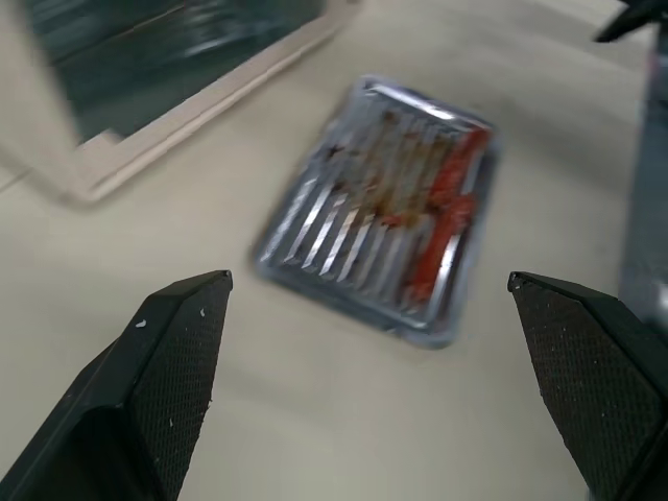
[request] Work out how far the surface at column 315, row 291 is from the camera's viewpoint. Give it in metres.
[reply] 0.248 meters
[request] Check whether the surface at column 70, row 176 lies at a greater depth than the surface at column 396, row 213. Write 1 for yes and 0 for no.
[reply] 0
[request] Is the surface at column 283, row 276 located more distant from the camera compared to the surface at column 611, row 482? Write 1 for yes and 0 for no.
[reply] 1
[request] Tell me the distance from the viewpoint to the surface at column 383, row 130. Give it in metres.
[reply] 0.332 meters
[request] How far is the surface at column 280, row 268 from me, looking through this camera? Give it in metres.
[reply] 0.251 meters
